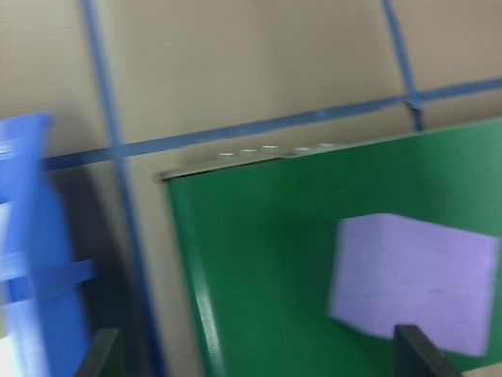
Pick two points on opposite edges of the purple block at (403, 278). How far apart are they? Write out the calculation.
Actual size: about 10.2 cm
Edges: (335, 265), (494, 297)
Apparent size = sqrt((494 - 335)^2 + (297 - 265)^2) = 162 px
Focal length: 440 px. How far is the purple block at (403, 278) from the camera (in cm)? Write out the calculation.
Depth = focal length * actual size / apparent size = 440 * 10.2 / 162 = 27.7 cm
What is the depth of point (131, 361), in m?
0.323
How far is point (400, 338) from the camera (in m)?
0.134
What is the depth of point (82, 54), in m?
0.347
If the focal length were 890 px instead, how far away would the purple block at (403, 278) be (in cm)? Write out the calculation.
Depth = focal length * actual size / apparent size = 890 * 10.2 / 162 = 56.0 cm
